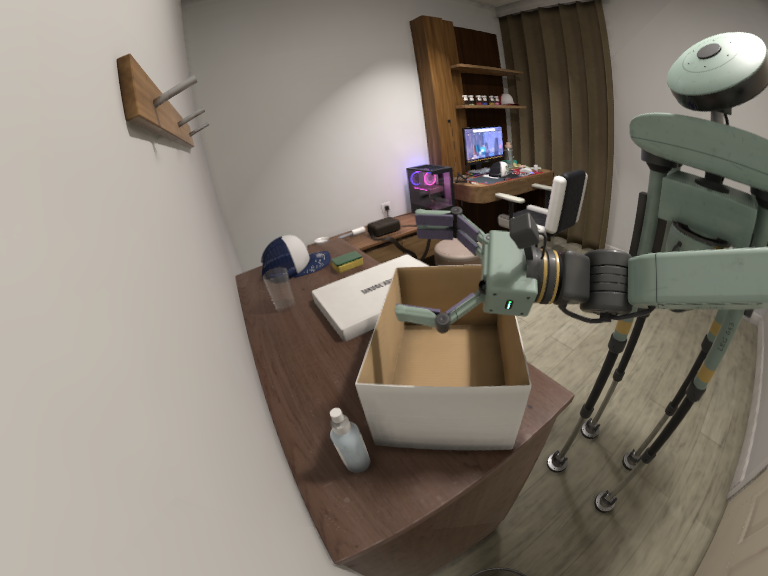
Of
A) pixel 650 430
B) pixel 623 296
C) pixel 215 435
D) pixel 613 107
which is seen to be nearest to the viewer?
pixel 215 435

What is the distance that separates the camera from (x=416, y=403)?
38.0cm

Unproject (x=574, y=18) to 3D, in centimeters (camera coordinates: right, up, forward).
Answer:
(167.1, 236.3, 160.0)

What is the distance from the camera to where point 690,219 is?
0.348 metres

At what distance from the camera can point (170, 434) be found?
13.0 cm

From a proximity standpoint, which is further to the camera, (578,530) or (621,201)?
(621,201)

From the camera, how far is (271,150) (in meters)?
1.891

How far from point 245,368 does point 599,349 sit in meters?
1.895

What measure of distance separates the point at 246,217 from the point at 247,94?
2.847ft

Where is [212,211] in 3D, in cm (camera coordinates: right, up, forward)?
(-66.3, 29.6, 104.6)

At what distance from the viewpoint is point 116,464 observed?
0.233 ft

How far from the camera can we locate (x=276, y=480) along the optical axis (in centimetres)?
31.2

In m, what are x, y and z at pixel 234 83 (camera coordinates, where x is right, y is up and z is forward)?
(-0.987, 1.350, 1.566)

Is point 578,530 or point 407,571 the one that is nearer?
point 407,571

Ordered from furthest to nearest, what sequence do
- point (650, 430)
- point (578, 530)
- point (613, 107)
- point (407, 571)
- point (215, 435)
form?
point (613, 107) > point (650, 430) > point (578, 530) > point (407, 571) > point (215, 435)

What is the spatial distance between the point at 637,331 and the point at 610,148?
6.786 feet

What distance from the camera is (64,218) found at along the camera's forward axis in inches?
3.34

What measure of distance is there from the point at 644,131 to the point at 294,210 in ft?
6.966

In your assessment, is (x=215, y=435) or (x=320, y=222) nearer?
(x=215, y=435)

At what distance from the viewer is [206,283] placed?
17.75 inches

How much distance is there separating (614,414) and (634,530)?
0.620m

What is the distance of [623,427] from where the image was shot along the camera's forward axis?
107.9 centimetres

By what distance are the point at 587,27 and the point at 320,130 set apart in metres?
2.503
